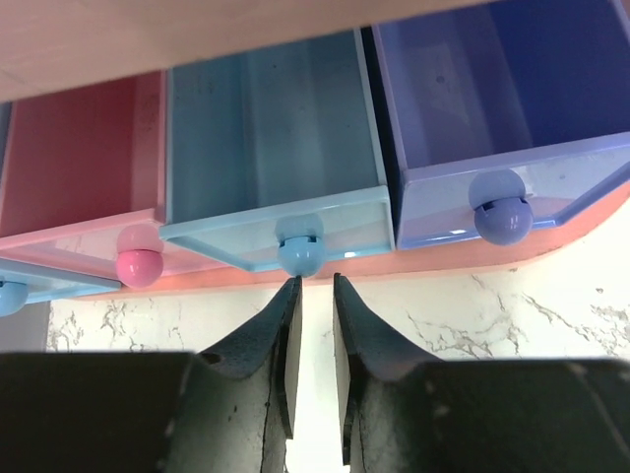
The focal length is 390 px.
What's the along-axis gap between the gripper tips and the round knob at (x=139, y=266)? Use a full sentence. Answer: The fingertips would draw even with the round knob at (x=139, y=266) after a forward move of 7 mm.
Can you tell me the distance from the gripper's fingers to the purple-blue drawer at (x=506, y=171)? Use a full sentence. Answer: Distance from the claw tips to the purple-blue drawer is estimated at 77 mm.
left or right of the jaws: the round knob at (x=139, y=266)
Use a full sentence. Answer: With respect to the fingers, the round knob at (x=139, y=266) is located on the left.
